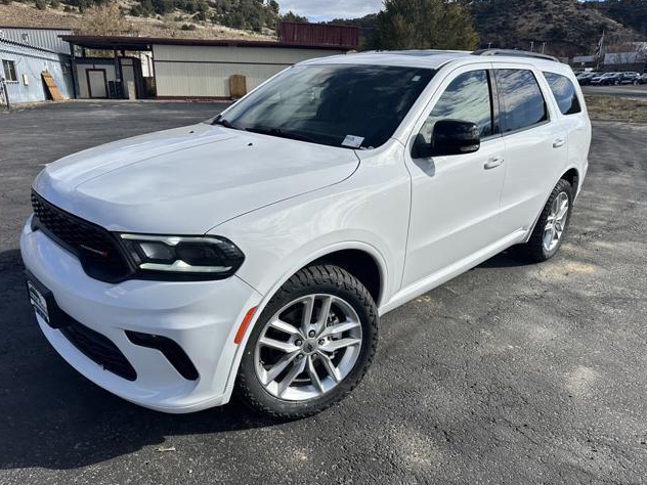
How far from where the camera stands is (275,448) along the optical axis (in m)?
2.37

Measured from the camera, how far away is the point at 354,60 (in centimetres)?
368

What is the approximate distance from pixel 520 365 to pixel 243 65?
33.6 metres

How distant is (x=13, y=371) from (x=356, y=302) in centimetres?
206

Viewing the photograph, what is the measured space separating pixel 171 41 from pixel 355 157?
107ft

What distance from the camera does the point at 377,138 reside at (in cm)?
284

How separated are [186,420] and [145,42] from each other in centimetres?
3345

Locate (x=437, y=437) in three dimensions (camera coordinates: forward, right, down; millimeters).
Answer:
(2477, 577, 985)

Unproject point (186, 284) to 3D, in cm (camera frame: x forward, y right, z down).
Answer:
(199, -56, 17)

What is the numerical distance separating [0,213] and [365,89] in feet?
15.9

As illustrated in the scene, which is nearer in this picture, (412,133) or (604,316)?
(412,133)

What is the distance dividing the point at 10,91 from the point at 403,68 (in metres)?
29.4

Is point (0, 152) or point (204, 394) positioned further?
point (0, 152)

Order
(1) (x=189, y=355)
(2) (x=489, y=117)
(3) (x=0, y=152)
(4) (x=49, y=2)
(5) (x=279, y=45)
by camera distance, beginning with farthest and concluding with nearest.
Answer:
1. (4) (x=49, y=2)
2. (5) (x=279, y=45)
3. (3) (x=0, y=152)
4. (2) (x=489, y=117)
5. (1) (x=189, y=355)

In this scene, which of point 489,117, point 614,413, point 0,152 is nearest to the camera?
point 614,413

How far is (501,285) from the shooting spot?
428 cm

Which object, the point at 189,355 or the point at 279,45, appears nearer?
the point at 189,355

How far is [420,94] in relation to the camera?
3.01m

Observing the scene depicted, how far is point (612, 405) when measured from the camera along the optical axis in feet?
9.00

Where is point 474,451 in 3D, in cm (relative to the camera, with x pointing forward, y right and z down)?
(238, 73, 102)

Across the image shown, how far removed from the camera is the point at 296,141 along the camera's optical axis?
9.77ft

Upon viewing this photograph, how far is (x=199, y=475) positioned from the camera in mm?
2203

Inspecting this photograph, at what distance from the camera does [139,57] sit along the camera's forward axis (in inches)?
1518
